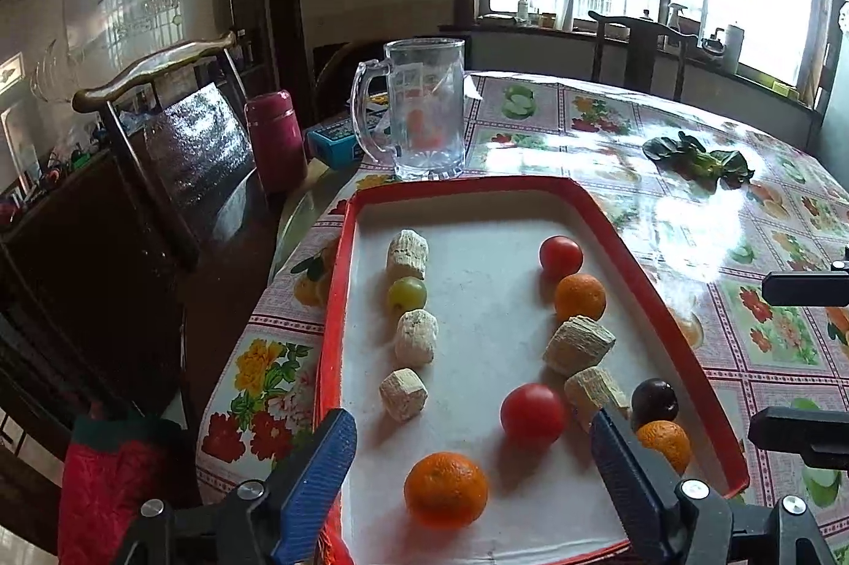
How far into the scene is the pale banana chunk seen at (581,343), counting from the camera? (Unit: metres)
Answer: Around 0.199 metres
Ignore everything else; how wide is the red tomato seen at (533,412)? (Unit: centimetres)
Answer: Around 3.3 centimetres
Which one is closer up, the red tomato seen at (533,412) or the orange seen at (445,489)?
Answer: The orange
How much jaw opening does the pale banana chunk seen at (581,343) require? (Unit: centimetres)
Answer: Around 3.5 centimetres
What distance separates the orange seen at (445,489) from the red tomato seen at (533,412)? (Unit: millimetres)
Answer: Around 57 millimetres
